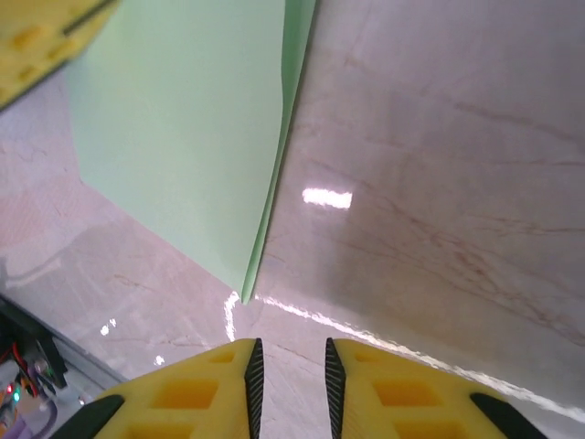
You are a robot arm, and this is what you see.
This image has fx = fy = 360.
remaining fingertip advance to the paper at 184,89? 39 millimetres more.
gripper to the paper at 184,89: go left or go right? For the paper at 184,89, it's left.
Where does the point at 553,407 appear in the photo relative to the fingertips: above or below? In the photo, the point at 553,407 is below the fingertips.
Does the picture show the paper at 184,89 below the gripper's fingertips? No.
